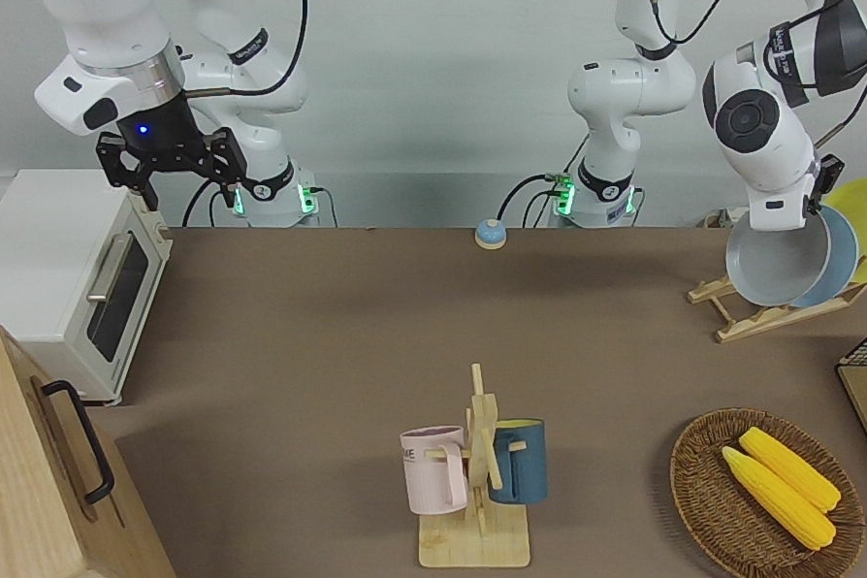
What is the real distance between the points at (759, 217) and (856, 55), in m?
0.213
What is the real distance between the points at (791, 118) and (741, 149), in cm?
6.5
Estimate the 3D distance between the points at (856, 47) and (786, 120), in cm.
10.5
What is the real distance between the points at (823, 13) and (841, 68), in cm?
6.8
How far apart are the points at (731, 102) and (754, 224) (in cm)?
19.0
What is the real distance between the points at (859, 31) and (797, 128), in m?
0.112
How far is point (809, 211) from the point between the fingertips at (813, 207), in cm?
1.8
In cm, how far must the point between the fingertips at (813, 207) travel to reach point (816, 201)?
4.6
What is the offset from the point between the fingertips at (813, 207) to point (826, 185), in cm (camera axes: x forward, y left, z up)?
-6.4, 1.9, 1.8
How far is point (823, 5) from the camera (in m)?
0.690
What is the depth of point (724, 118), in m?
0.709
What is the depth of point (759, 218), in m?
0.814
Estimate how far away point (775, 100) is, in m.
0.678
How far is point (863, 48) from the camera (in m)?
0.671
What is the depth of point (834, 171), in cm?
86.9
